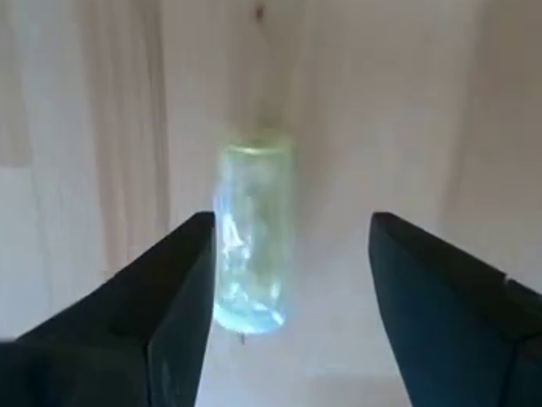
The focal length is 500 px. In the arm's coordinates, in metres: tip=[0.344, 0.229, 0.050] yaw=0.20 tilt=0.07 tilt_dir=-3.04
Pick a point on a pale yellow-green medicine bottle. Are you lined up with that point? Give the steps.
Pale yellow-green medicine bottle: at (256, 186)
Spot straight below the gripper: (293, 147)
Offset right in the picture ≈ -0.012 m
Offset up in the picture ≈ -0.012 m
Picture right, in the arm's axes = (cos(yaw), sin(yaw)) = (cos(0.20), sin(0.20)) = (0.980, 0.199)
Picture up, in the arm's axes = (-sin(yaw), cos(yaw)) = (-0.199, 0.980)
Move = offset right * picture right + offset up * picture up = -0.012 * (0.980, 0.199) + (-0.012) * (-0.199, 0.980) = (-0.009, -0.014) m
Target = tip + move = (0.344, 0.229) + (-0.009, -0.014) = (0.335, 0.215) m
Length of the move = sqrt((-0.009)^2 + (-0.014)^2) = 0.017 m
Lined up (within 0.02 m)? 0.017 < 0.02, so yes
